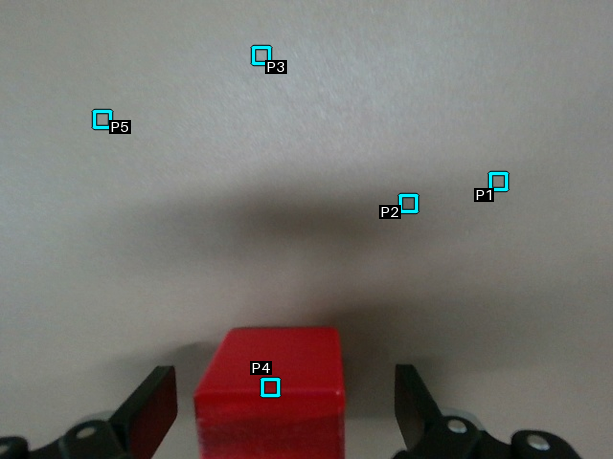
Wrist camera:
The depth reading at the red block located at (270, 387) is 12.2 centimetres.
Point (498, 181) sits 14.7 centimetres from the camera.
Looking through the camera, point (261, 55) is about 13.9 centimetres away.
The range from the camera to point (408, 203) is 14.9 centimetres.
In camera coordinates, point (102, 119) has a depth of 14.5 centimetres.
